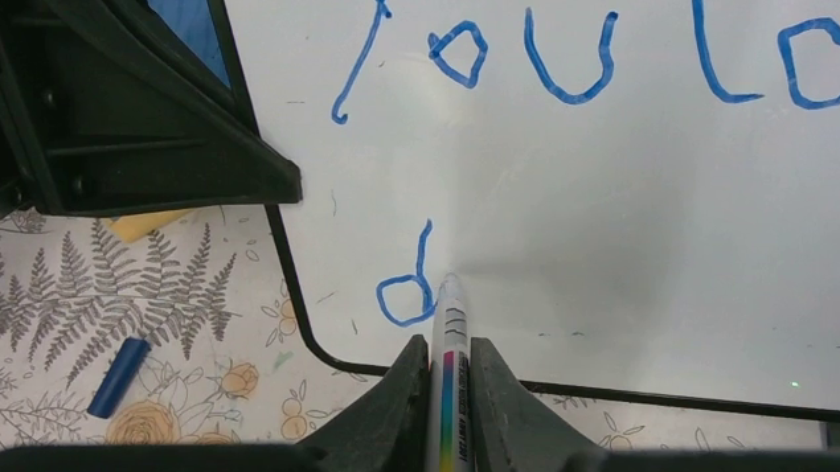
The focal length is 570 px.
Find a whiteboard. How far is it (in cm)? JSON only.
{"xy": [700, 175], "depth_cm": 18.3}
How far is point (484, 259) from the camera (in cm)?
21.6
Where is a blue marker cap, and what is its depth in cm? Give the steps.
Position in the image: (135, 347)
Opposite edges: (97, 416), (140, 339)
Span in pixels = √((140 − 97)² + (416 − 339)²) = 88 px
True span ≈ 4.2 cm
Depth = focal length × true span / span in pixels = 570 × 4.2 / 88 = 27.2 cm
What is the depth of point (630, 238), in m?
0.200
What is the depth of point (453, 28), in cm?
17.3
